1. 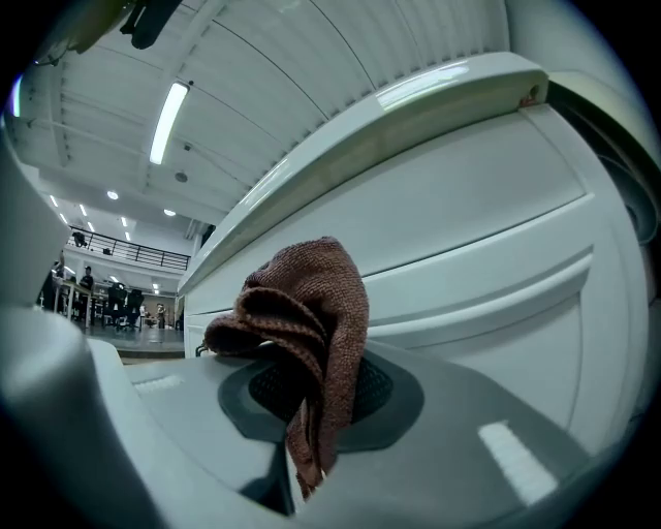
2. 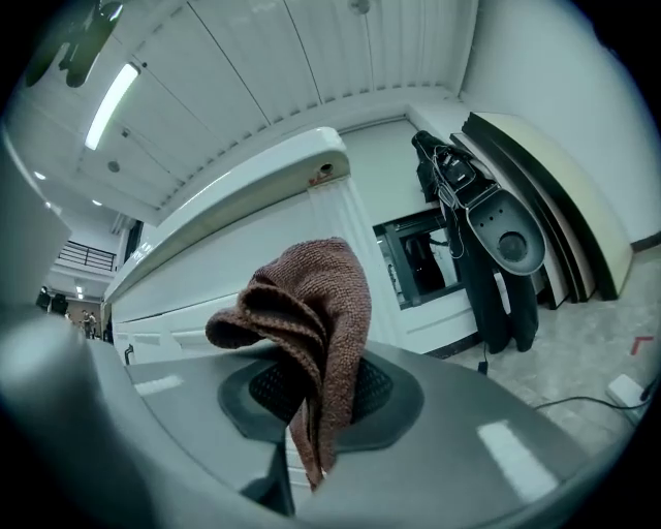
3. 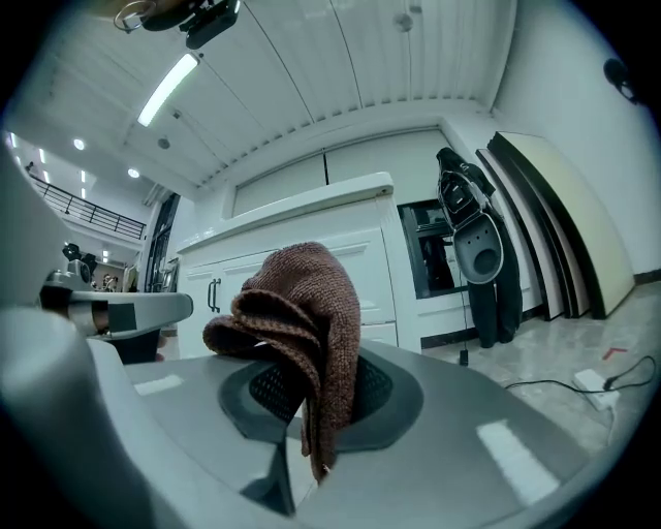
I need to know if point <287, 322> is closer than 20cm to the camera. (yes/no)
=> yes
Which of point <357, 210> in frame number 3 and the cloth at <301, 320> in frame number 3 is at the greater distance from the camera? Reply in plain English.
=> Looks like point <357, 210> in frame number 3.
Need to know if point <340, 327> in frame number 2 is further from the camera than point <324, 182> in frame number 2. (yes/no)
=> no
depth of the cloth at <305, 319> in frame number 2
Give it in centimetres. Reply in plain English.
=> The cloth at <305, 319> in frame number 2 sits about 8.0cm away.
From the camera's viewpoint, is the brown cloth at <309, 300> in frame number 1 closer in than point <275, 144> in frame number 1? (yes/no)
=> yes
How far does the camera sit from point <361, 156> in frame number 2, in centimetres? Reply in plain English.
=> 156.7cm, roughly.
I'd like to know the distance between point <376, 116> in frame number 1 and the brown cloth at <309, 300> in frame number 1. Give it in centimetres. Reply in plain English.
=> About 13.9cm.
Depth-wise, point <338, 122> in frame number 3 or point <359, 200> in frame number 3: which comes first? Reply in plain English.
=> Pretty sure it's point <359, 200> in frame number 3.
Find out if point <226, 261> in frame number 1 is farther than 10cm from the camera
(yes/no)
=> yes
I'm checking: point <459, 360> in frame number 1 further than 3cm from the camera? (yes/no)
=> yes
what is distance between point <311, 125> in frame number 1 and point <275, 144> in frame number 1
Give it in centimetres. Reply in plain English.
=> Somewhere around 61.1cm.
